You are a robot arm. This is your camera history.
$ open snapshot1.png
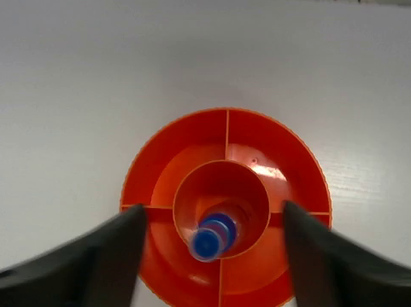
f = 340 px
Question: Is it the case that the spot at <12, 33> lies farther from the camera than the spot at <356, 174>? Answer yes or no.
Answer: Yes

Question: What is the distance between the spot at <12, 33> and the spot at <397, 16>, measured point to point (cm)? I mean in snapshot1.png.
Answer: Measured point to point, the spot at <12, 33> and the spot at <397, 16> are 41.7 centimetres apart.

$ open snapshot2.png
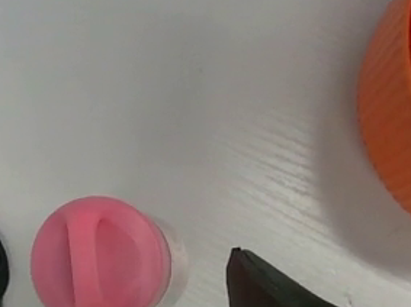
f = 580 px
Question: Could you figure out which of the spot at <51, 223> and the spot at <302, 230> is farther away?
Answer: Of the spot at <51, 223> and the spot at <302, 230>, the one farther from the camera is the spot at <302, 230>.

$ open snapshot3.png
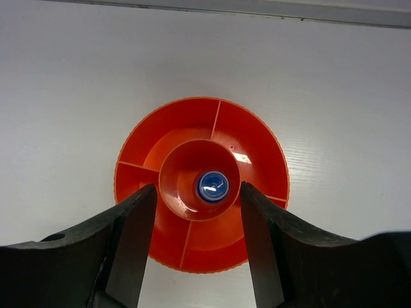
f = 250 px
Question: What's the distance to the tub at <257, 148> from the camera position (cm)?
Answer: The tub at <257, 148> appears at a camera distance of 24.0 centimetres.

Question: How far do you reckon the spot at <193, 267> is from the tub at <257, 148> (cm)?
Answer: The tub at <257, 148> lies at a distance from the spot at <193, 267> of about 11.9 centimetres.

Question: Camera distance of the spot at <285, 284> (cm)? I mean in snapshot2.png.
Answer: The distance between the lens and the spot at <285, 284> is 12.2 centimetres.

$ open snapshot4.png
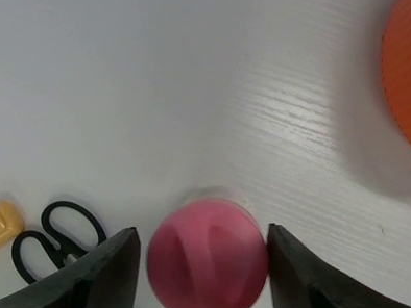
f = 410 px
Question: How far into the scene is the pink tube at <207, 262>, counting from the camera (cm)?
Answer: The pink tube at <207, 262> lies at roughly 13.0 centimetres from the camera.

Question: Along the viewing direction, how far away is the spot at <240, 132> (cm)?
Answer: The camera is separated from the spot at <240, 132> by 25.9 centimetres.

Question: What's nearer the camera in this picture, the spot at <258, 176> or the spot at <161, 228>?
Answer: Measured from the camera, the closer of the spot at <258, 176> and the spot at <161, 228> is the spot at <161, 228>.

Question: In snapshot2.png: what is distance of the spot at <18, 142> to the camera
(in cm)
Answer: The range from the camera to the spot at <18, 142> is 30.3 centimetres.

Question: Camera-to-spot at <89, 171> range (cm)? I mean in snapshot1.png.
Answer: From where the picture was taken, the spot at <89, 171> is about 34.6 centimetres away.

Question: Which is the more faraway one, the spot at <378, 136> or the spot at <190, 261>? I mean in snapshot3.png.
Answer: Looking at the spot at <378, 136> and the spot at <190, 261>, the one further back is the spot at <378, 136>.

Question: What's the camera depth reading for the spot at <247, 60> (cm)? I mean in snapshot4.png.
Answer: The spot at <247, 60> appears at a camera distance of 26.1 centimetres.

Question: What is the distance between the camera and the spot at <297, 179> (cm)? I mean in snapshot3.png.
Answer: Judging by eye, the spot at <297, 179> is 30.5 centimetres from the camera.

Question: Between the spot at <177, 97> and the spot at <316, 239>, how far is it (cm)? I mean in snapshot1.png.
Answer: The distance of the spot at <316, 239> from the spot at <177, 97> is about 27.4 centimetres.

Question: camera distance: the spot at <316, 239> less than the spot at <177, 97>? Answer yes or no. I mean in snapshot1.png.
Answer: Yes

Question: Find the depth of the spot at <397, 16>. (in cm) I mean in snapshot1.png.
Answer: The camera's distance to the spot at <397, 16> comes out to 34.4 centimetres.

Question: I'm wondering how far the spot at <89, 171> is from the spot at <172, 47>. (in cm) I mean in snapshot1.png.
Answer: The distance of the spot at <172, 47> from the spot at <89, 171> is about 15.5 centimetres.

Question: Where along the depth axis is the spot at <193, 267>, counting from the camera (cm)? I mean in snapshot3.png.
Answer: The camera is separated from the spot at <193, 267> by 20.8 centimetres.

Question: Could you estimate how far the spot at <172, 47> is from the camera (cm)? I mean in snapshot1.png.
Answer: The range from the camera to the spot at <172, 47> is 36.4 centimetres.

